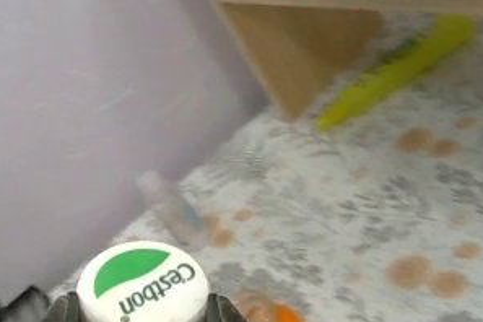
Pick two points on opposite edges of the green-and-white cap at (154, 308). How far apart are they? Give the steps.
Real size: about 2.6 cm
Edge pixels: (82, 308), (204, 308)
Size in the image = 204 - 82 = 122 px
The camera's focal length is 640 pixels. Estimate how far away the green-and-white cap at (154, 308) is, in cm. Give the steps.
Distance from the camera = focal length * real size / size in the image = 640 * 2.6 / 122 = 13.6 cm
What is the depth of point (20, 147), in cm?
84.0
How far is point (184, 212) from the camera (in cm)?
76.3
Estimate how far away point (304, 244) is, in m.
0.693
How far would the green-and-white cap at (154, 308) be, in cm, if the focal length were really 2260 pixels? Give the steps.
Distance from the camera = focal length * real size / size in the image = 2260 * 2.6 / 122 = 48.2 cm
